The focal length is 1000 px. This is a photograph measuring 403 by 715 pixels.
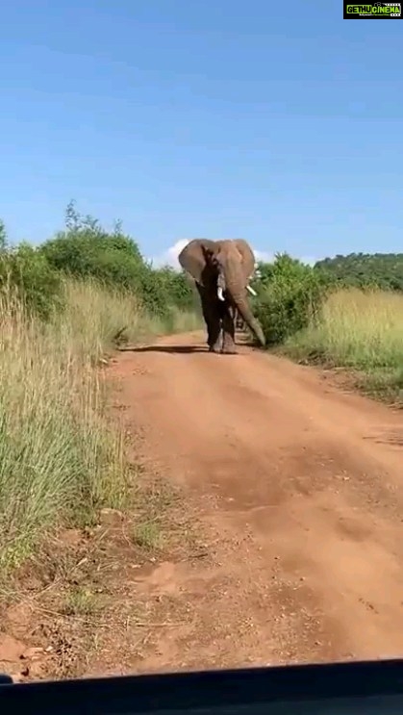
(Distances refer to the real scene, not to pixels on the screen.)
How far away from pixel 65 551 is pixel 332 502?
220 cm

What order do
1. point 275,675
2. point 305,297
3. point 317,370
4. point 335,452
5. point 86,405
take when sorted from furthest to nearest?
point 305,297, point 317,370, point 335,452, point 86,405, point 275,675

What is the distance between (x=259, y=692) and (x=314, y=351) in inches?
663

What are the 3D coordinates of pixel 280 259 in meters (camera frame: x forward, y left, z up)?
(28.38, -2.24, 2.79)

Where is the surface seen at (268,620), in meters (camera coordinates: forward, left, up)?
(4.77, -0.32, -1.26)

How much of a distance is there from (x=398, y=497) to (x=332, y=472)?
102 cm

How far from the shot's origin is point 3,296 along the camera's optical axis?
806 centimetres

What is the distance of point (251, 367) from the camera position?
15.9 m

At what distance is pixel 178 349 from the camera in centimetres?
2036

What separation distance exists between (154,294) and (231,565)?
29556 millimetres

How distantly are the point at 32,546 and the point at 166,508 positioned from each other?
168 cm

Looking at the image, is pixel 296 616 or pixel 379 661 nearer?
pixel 379 661

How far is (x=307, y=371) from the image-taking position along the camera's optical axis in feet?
52.9

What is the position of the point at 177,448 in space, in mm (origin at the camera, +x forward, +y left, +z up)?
(9086, 219, -831)

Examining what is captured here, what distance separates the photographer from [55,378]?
22.1ft

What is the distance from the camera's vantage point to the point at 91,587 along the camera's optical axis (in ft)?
17.0

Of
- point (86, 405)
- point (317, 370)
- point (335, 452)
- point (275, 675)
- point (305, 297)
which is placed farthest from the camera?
point (305, 297)

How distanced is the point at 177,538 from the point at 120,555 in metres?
0.52

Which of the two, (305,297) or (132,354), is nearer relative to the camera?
(132,354)

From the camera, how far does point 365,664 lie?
6.39ft

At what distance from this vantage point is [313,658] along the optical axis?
4281 mm

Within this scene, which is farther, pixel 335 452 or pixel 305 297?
pixel 305 297

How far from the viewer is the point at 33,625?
4648mm
